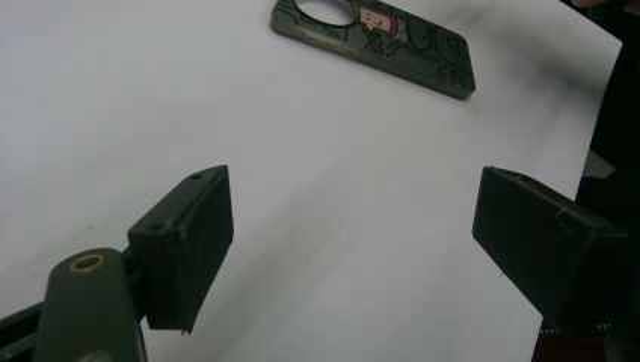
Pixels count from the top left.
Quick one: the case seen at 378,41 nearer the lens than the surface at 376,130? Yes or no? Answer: No.
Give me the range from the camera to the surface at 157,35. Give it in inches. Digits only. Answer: 7.9
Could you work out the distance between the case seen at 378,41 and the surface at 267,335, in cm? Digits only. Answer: 21.5
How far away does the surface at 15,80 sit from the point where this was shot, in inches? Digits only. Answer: 6.2
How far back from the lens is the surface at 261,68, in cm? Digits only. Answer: 21.3
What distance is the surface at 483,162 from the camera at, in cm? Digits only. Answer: 22.8
